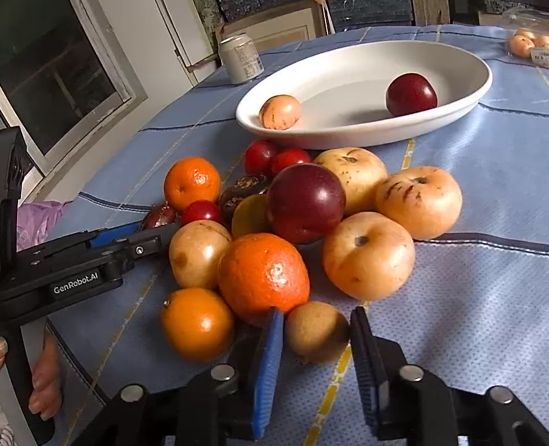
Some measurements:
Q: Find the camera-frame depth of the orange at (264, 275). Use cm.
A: That's 12.5 centimetres.
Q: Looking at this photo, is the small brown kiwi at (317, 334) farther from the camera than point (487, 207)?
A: no
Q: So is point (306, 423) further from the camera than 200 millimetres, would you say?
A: no
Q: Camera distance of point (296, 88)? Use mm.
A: About 345 millimetres from the camera.
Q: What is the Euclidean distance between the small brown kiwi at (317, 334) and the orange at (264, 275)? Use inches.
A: approx 1.3 inches
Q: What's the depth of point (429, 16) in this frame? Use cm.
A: I'd say 95.2 centimetres.
